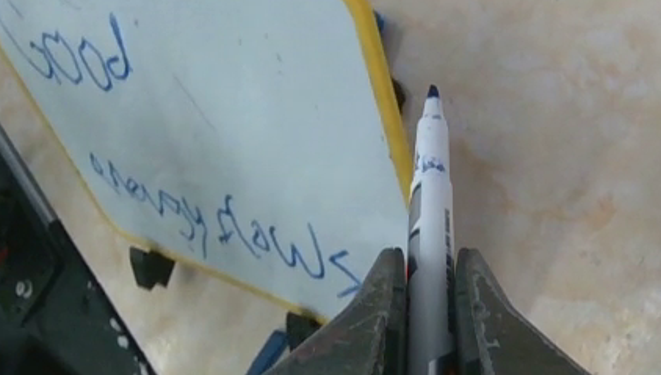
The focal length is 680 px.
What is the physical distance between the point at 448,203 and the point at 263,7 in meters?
0.128

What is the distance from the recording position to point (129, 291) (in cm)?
54.2

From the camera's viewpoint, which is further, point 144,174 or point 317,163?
point 144,174

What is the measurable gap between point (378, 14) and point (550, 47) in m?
0.126

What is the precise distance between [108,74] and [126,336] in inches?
9.40

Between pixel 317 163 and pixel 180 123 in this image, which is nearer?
pixel 317 163

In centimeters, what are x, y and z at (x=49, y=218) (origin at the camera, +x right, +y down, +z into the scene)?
(-23.3, 2.6, 62.5)

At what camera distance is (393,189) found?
267 mm

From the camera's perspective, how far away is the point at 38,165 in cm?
65.4

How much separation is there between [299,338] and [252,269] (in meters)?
0.049

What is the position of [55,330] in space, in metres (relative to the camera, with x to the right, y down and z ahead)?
(-0.212, 0.112, 0.583)

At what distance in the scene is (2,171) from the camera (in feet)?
2.218

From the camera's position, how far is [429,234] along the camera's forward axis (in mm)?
143

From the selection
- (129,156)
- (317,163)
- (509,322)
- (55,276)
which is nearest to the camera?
(509,322)

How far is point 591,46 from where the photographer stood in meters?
0.341

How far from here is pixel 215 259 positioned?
0.431m

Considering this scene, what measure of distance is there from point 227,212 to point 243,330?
11.5cm

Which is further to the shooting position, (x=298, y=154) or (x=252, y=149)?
(x=252, y=149)

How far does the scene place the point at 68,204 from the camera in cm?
61.3

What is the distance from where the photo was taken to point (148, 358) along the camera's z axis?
0.514 meters

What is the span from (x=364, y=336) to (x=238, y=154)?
0.246m

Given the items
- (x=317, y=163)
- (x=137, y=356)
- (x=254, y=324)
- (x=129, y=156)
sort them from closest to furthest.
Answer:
(x=317, y=163) → (x=129, y=156) → (x=254, y=324) → (x=137, y=356)

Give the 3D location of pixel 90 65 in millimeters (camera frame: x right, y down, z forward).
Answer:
(-121, -63, 373)
